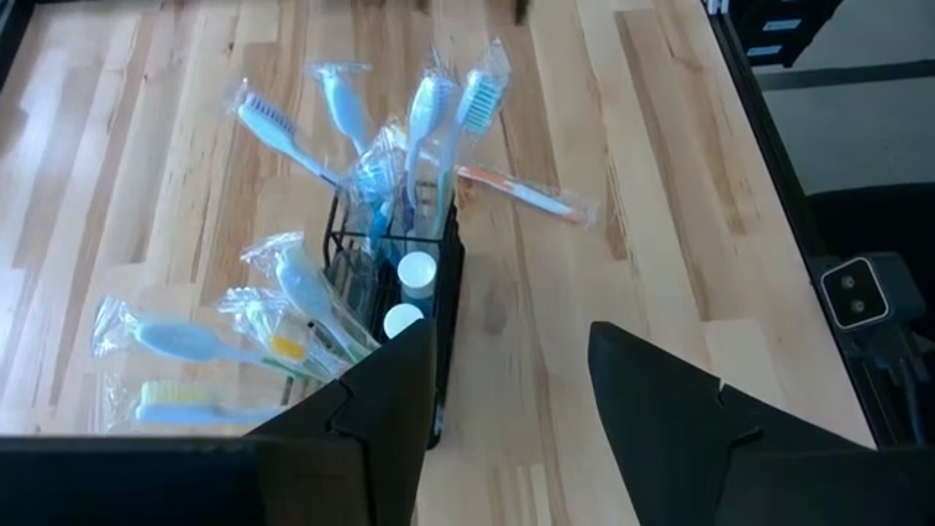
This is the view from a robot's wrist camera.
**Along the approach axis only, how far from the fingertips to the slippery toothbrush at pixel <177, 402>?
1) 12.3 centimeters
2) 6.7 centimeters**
2) 6.7 centimeters

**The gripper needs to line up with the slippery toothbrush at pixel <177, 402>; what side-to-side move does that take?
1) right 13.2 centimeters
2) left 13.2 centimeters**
2) left 13.2 centimeters

